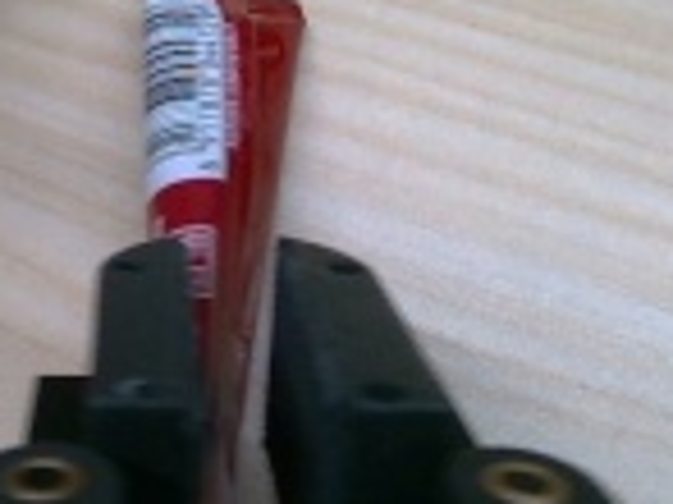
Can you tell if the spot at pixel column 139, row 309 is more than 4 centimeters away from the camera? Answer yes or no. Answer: Yes.
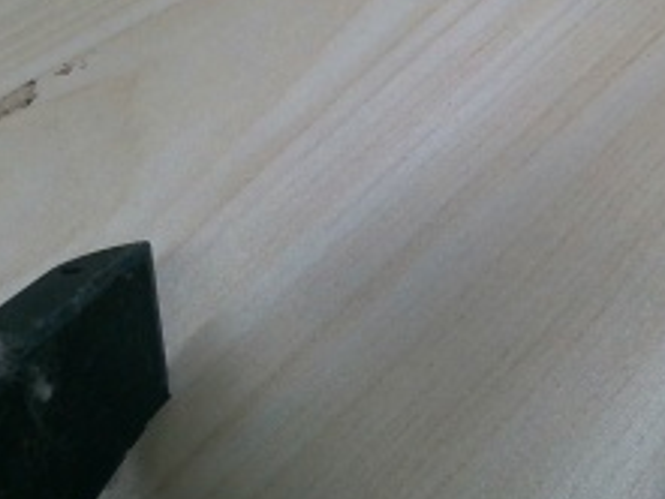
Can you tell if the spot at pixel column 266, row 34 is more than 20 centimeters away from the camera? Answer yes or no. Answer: No.
